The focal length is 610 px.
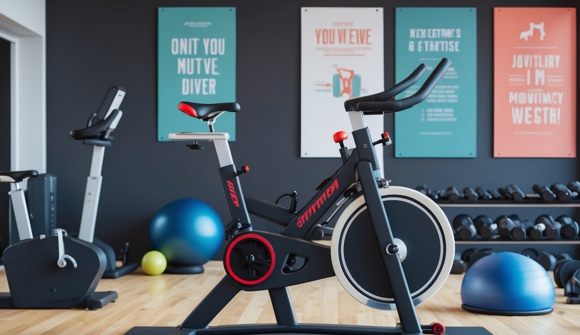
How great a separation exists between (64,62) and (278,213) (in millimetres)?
3777

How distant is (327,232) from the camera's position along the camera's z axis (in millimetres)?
2631

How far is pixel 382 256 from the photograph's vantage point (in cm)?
244

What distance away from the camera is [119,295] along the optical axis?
3.97m

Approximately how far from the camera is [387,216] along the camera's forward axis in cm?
248

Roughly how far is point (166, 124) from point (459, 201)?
265 cm

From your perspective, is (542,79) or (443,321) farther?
(542,79)

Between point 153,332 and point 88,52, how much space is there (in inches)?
139

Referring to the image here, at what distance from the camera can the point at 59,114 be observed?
5.60 metres

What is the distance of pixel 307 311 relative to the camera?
3482mm

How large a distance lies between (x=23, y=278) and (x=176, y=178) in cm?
225

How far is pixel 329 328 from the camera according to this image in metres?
2.59

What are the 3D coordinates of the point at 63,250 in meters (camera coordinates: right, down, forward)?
(-1.26, 0.46, 3.35)

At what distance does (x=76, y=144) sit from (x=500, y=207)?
391 cm

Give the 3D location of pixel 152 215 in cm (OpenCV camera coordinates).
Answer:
(-127, 44, 557)

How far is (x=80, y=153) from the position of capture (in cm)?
561

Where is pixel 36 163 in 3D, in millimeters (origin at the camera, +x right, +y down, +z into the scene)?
(-2307, -33, 5511)

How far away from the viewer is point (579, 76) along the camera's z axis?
18.1 ft

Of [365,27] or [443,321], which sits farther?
[365,27]

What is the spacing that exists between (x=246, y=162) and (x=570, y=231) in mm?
2742
